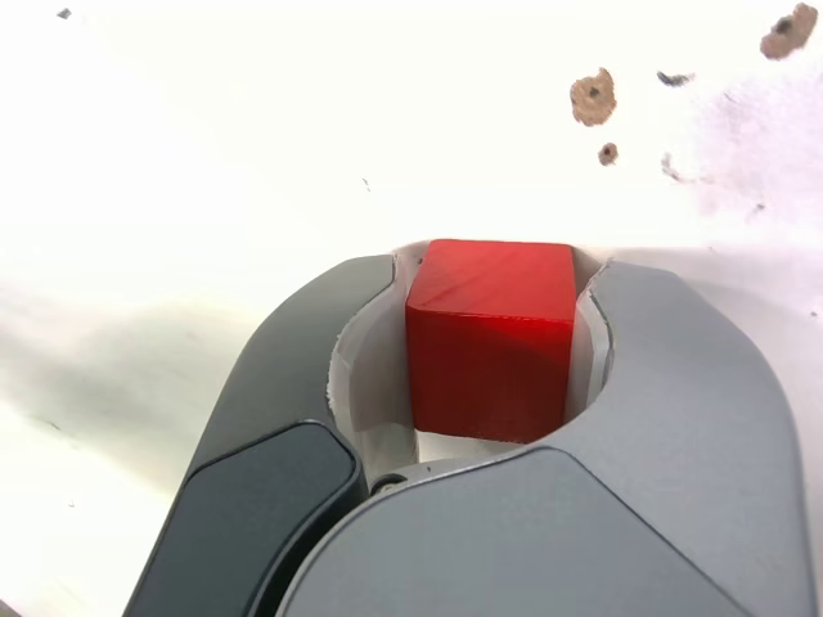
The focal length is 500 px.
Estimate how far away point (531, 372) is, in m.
0.114
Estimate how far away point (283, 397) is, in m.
0.078
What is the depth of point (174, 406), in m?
0.225
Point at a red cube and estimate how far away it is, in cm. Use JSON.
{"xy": [490, 305], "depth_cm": 11.4}
